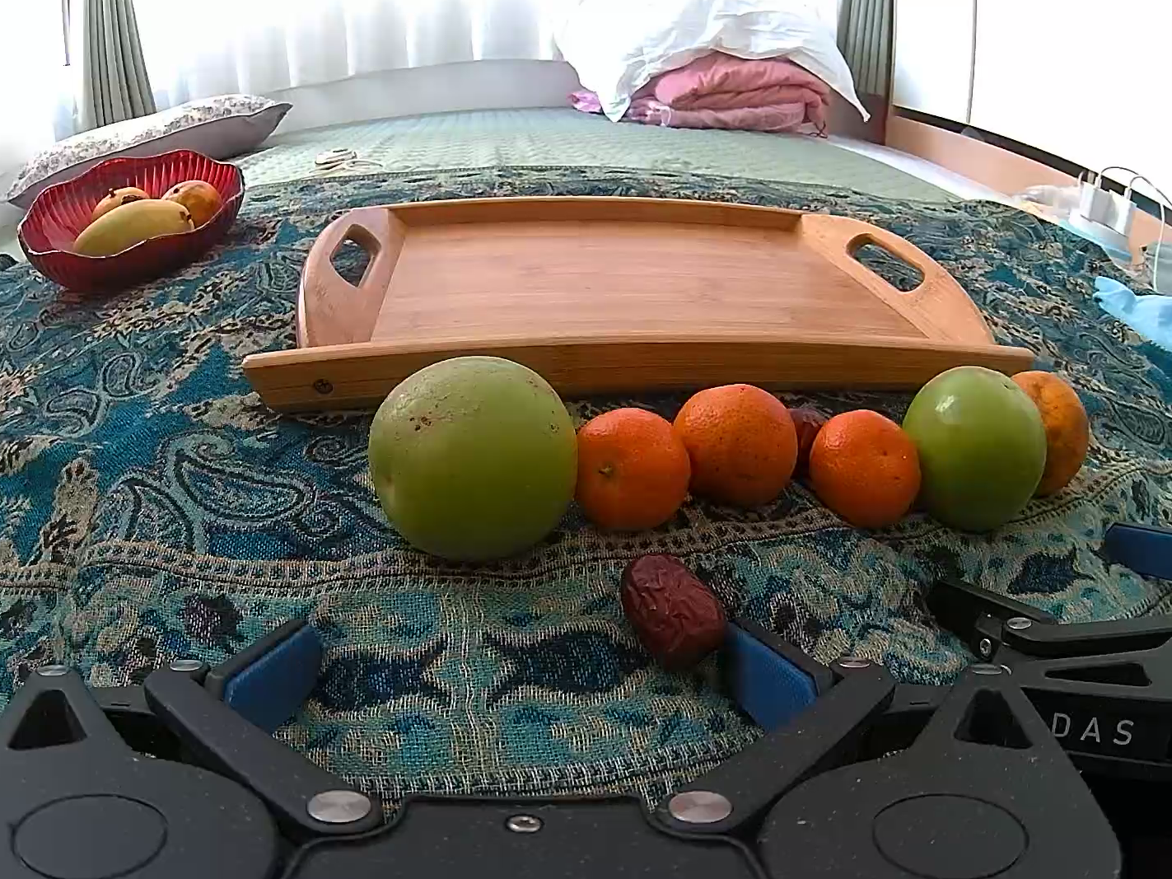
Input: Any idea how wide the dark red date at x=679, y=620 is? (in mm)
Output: 21 mm.
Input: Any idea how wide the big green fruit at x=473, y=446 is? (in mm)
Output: 54 mm.
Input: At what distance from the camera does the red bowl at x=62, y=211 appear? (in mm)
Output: 414 mm.
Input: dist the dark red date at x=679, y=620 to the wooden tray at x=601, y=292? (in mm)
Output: 220 mm.
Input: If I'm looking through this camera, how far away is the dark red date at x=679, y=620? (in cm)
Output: 13.7 cm.
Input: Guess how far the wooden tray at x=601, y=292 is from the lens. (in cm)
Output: 31.4 cm.
